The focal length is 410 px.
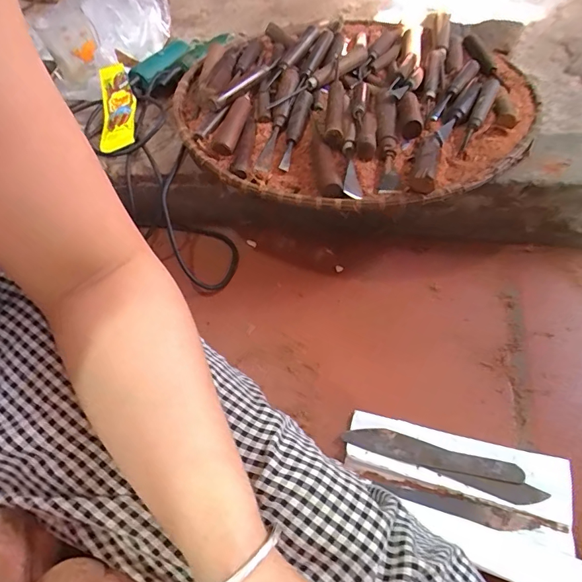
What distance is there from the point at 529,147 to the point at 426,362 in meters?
0.304

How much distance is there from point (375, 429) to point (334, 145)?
0.341 m

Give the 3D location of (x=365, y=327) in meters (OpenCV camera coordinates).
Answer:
(0.092, 0.044, 0.510)

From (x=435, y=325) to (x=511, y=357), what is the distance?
90mm

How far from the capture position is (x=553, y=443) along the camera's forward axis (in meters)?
0.416

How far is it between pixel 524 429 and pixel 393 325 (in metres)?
0.174

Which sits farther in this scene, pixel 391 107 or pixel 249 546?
pixel 391 107

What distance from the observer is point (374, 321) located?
0.516 meters

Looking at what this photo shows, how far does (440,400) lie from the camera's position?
453 mm

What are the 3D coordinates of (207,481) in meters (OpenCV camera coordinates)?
(-0.043, 0.099, 0.213)

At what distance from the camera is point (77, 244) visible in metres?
0.236

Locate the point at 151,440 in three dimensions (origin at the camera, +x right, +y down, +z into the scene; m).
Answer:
(-0.075, 0.081, 0.224)

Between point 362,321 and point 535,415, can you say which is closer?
point 535,415

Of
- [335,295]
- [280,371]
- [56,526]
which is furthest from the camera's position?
[335,295]

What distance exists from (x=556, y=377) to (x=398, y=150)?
32.0 cm

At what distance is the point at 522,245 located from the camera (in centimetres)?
56.0

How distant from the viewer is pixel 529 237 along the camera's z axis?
55.8 cm

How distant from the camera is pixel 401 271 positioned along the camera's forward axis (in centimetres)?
56.1

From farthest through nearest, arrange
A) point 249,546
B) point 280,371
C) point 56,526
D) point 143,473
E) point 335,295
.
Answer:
point 335,295 > point 280,371 > point 56,526 > point 143,473 > point 249,546

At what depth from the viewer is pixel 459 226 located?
560 millimetres

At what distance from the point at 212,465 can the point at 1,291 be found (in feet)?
0.704

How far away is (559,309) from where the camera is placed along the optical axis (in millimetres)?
505
